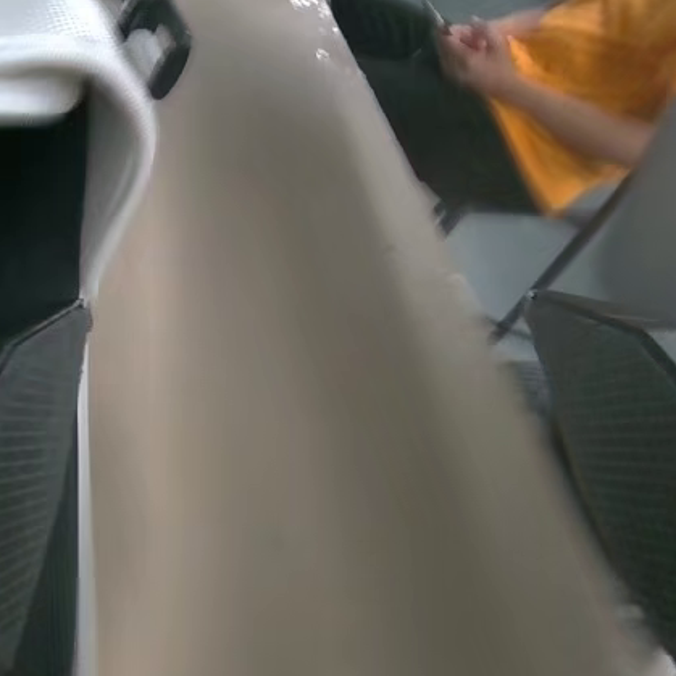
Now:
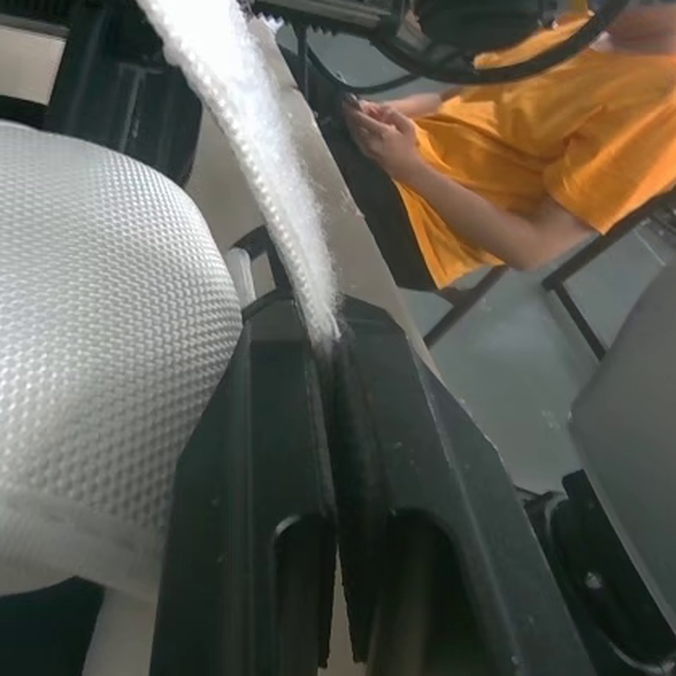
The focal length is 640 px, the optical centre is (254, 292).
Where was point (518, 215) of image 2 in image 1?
[636, 116]
